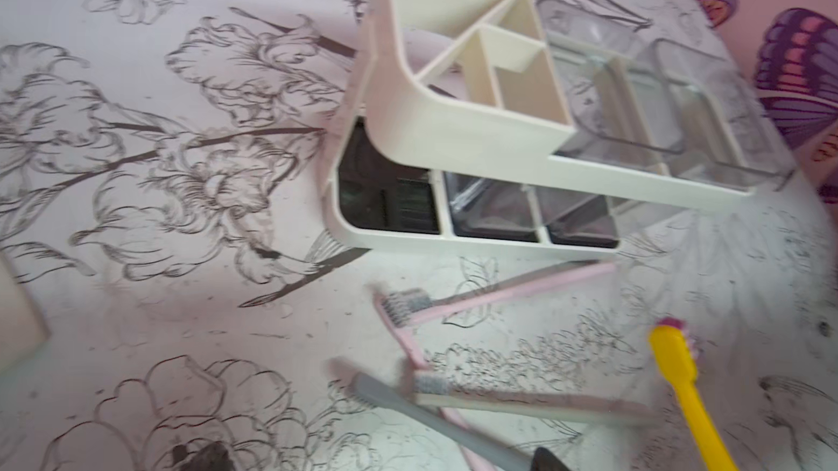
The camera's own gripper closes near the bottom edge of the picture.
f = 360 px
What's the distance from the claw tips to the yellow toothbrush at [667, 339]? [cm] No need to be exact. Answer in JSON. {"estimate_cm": 15}
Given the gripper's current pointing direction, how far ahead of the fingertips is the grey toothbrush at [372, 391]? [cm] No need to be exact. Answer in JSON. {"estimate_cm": 8}
